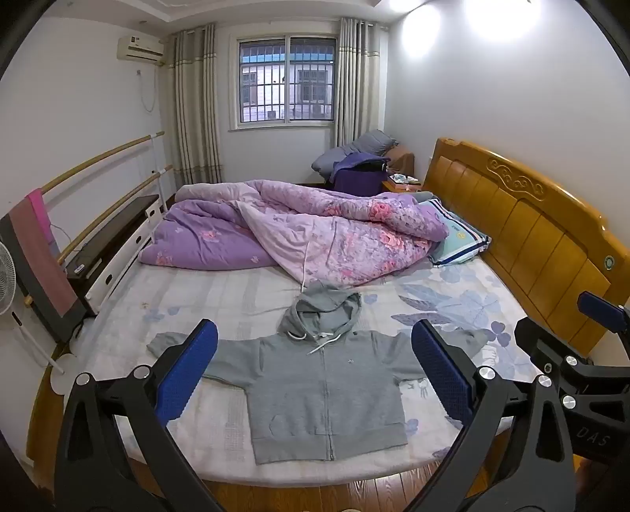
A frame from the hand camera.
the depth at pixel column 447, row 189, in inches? 62.5 in
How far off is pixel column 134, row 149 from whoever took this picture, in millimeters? 2084 mm
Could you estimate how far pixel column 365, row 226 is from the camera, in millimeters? 1186 mm
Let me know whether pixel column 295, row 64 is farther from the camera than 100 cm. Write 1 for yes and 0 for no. 1
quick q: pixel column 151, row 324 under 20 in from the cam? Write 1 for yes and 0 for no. 0
